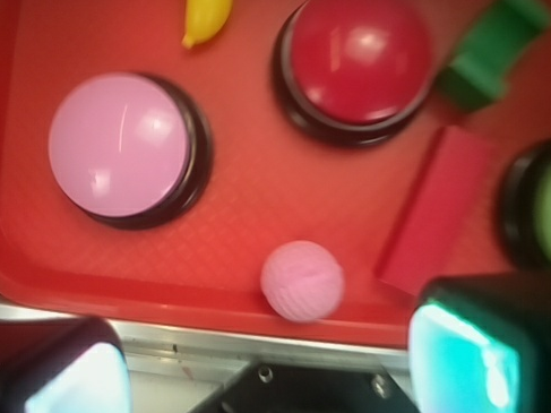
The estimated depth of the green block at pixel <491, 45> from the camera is 7 in.
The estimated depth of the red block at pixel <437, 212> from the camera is 8 in.
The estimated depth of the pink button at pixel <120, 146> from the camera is 7 in.
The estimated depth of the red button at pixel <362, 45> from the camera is 7 in.
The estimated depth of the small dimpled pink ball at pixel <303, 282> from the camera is 7 in.
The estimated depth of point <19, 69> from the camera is 8 in.
